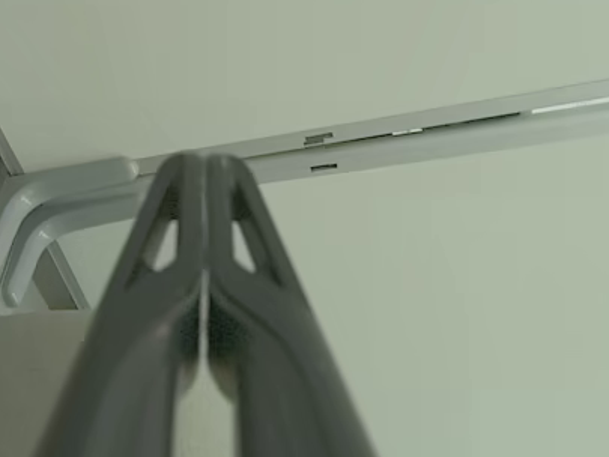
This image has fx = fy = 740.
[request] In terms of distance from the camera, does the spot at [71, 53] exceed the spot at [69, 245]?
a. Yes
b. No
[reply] b
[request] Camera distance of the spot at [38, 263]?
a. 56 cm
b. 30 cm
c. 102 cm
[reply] c
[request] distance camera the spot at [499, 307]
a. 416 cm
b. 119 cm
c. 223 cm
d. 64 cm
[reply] b
